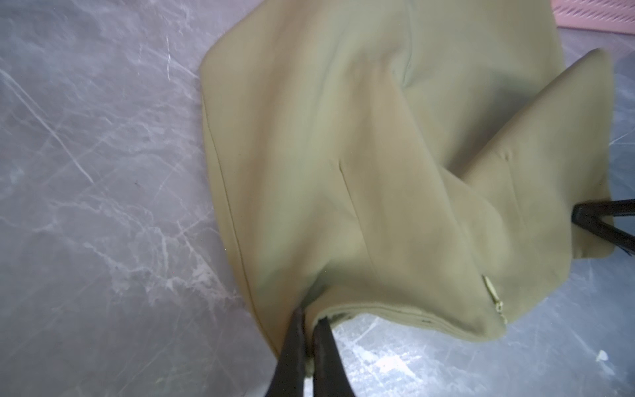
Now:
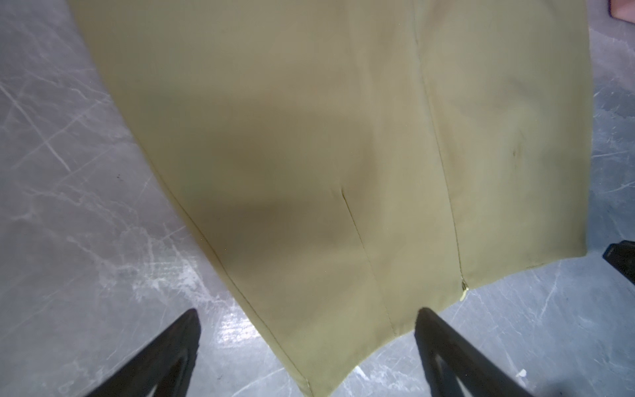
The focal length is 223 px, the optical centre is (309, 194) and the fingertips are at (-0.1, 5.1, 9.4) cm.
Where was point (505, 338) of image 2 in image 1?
[562, 312]
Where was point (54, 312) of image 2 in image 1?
[62, 326]
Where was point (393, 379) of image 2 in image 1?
[450, 378]
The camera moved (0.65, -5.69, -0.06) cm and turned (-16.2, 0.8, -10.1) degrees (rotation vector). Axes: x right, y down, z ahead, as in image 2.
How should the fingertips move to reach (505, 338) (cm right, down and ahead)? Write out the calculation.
In image 1: (562, 312)
Lens distortion: small
Corrected for the turn = (562, 312) rotated by (16.2, -0.8, 10.1) degrees = (510, 275)
Parallax in y = 275 - 338 = -63 px
Pixels from centre = 275 - 194 = 81 px
Depth = (focal length · move down - pixels from centre · move ahead) / parallax = (223 · (-5.69) - 81 · (-0.06)) / (-63) = (-1268.87 - (-4.86)) / (-63) = -1264.01 / (-63) = 20.1 cm
Right of the camera ≈ 17.7 cm
Down from the camera ≈ 12.1 cm
From the fingertips = (right, down, depth) - fingertips = (17.7, 12.1, 20.1) - (-0.1, 5.1, 9.4) = (17.8, 7.0, 10.7) cm
If I closed now, would that point be between the fingertips? no
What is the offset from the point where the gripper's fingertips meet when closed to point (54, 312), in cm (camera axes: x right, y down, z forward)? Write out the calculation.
In image 1: (62, 326)
Lens distortion: small
Corrected for the turn = (62, 326) rotated by (16.2, -0.8, 10.1) degrees = (65, 213)
Parallax in y = 213 - 312 = -99 px
Pixels from centre = 213 - 194 = 19 px
Depth = (focal length · move down - pixels from centre · move ahead) / parallax = (223 · (-5.69) - 19 · (-0.06)) / (-99) = (-1268.87 - (-1.14)) / (-99) = -1267.73 / (-99) = 12.8 cm
Right of the camera ≈ -14.7 cm
Down from the camera ≈ 6.4 cm
From the fingertips = (right, down, depth) - fingertips = (-14.7, 6.4, 12.8) - (-0.1, 5.1, 9.4) = (-14.6, 1.3, 3.4) cm
If I closed now, would that point be between the fingertips? no
